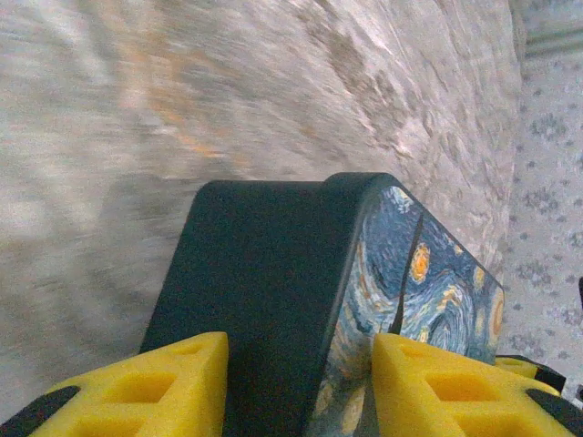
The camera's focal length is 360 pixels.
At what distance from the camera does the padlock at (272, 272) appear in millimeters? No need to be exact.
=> 87
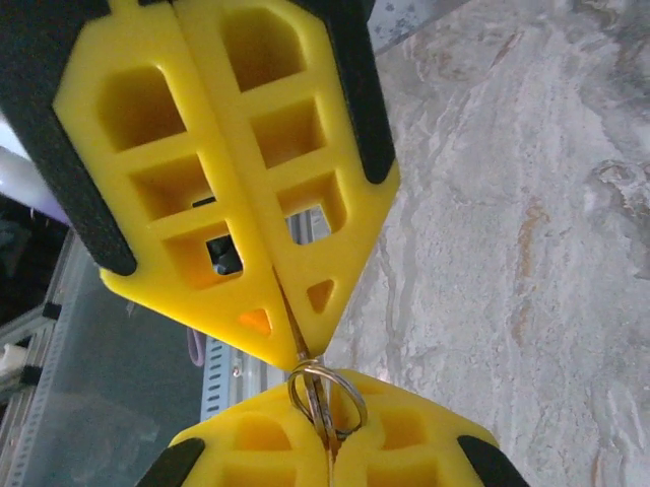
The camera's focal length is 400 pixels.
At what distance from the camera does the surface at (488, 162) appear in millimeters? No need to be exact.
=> 371
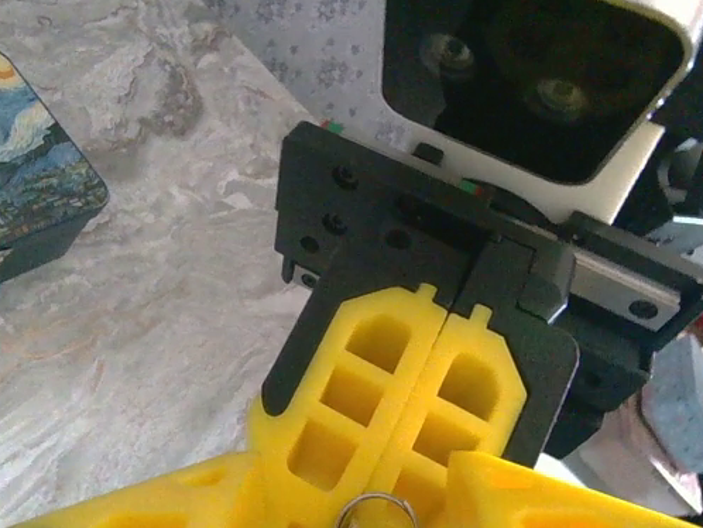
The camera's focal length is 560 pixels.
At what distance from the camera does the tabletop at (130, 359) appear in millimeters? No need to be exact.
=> 402
